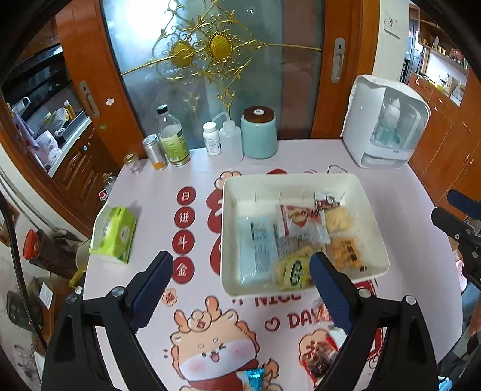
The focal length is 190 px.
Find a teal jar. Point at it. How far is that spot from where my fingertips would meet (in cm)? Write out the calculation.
Where the fingertips would meet: at (238, 252), depth ≈ 13.1 cm
Teal jar: at (259, 132), depth ≈ 46.7 cm
Ahead = object depth − fingertip depth = 46.7 − 13.1 = 33.6 cm
Right of the fingertips ≈ 5.4 cm
Down from the fingertips ≈ -22.4 cm
Straight-line distance = √(ahead² + right² + down²) = √(33.6² + 5.4² + (-22.4)²) = 40.7 cm
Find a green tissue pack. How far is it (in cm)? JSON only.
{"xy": [116, 232], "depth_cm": 35.5}
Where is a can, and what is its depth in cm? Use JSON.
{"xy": [155, 152], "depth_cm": 50.1}
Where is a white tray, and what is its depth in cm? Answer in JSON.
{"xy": [359, 210], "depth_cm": 35.9}
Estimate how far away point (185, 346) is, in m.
0.270
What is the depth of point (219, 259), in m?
0.377
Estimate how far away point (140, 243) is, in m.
0.408
